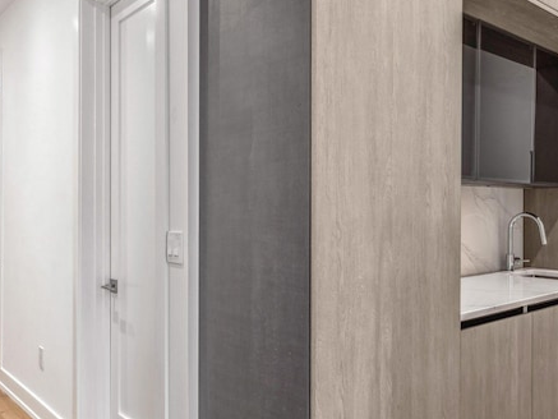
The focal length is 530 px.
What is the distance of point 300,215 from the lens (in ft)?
4.41

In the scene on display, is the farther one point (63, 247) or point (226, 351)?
point (63, 247)

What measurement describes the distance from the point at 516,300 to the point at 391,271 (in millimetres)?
842

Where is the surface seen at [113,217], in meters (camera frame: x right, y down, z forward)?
(-0.81, 0.04, 2.56)

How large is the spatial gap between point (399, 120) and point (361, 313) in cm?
58

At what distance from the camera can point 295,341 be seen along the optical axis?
135 cm

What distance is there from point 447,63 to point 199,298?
44.2 inches

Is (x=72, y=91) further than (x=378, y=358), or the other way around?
(x=72, y=91)

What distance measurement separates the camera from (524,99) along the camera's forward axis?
270 cm

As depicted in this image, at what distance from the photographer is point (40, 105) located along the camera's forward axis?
2970mm

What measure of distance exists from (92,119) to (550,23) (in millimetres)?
2205

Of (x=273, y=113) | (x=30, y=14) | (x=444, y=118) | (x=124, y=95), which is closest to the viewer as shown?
(x=273, y=113)

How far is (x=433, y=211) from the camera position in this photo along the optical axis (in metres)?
1.70

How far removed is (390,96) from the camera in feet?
5.08

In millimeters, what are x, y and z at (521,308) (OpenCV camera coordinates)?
(979, 400, 2106)

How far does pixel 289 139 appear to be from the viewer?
1383 millimetres

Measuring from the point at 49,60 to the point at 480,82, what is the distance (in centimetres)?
221

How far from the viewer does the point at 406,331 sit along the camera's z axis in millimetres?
1573

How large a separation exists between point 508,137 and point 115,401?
2.32 meters

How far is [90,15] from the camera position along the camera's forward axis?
8.28 feet

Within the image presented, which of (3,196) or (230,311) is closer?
(230,311)

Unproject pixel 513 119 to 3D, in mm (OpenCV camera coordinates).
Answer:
(1174, -449, 2631)

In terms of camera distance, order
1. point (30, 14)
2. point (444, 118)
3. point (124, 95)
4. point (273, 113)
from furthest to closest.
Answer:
point (30, 14)
point (124, 95)
point (444, 118)
point (273, 113)
